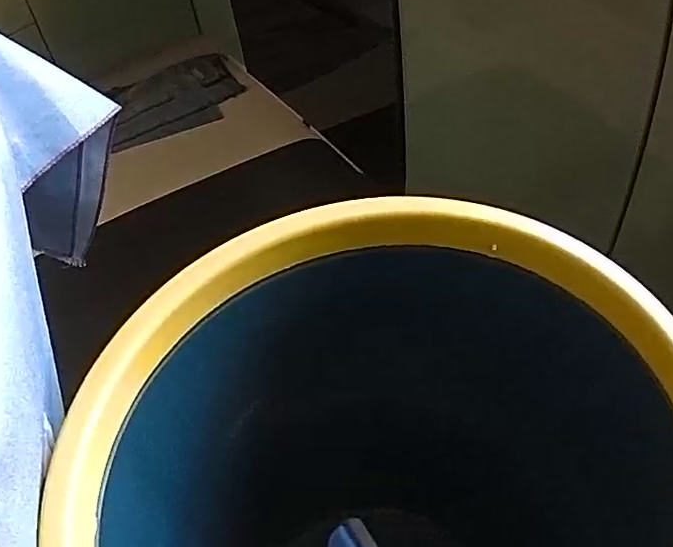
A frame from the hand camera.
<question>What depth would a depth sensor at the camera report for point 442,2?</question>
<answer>About 70.6 centimetres</answer>
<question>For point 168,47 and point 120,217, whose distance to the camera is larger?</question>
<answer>Point 168,47</answer>
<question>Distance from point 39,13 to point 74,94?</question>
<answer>About 119.6 centimetres</answer>
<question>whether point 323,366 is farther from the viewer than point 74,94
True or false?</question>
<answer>False</answer>
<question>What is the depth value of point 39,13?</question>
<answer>About 129.0 centimetres</answer>
